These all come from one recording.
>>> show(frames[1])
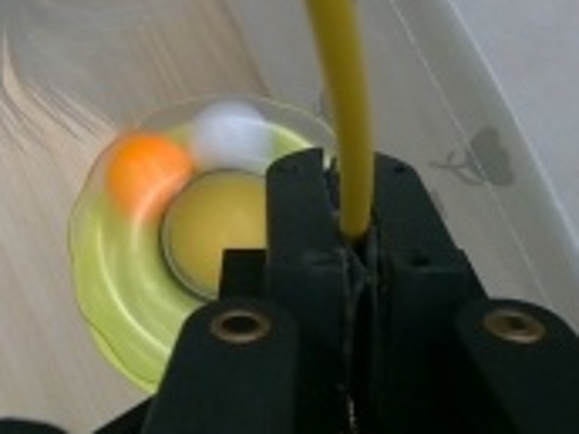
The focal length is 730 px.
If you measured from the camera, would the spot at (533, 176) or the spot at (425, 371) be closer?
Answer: spot at (425, 371)
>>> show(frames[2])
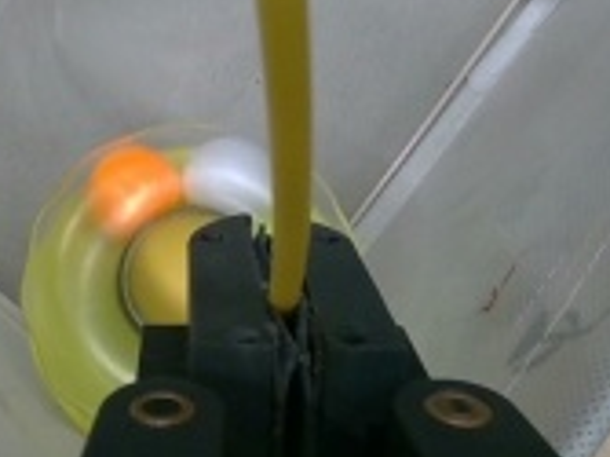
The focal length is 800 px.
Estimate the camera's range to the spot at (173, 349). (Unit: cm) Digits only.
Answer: 9.3
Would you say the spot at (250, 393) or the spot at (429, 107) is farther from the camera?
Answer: spot at (429, 107)
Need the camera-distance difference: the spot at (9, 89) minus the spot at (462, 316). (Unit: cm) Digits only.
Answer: 10.5
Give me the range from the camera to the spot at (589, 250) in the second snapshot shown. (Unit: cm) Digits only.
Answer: 14.9
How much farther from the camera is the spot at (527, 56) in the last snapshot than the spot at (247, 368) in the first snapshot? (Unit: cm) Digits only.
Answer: 23.8
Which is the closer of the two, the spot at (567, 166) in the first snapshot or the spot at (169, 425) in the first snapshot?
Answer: spot at (169, 425) in the first snapshot
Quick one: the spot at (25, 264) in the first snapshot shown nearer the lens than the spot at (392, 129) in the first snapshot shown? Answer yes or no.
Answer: No
